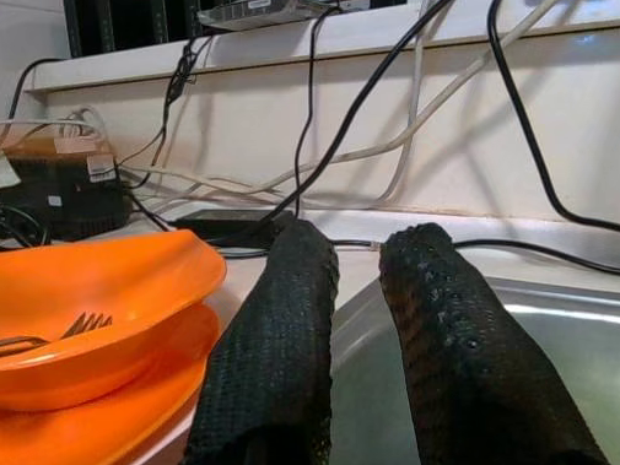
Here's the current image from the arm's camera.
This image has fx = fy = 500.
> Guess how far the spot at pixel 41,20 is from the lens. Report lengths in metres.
0.795 meters
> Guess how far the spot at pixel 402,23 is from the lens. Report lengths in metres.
0.434 meters
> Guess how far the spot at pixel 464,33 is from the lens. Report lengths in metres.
0.409 meters
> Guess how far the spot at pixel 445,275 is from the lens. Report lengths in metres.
0.078 meters
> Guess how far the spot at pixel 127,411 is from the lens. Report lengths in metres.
0.260 meters
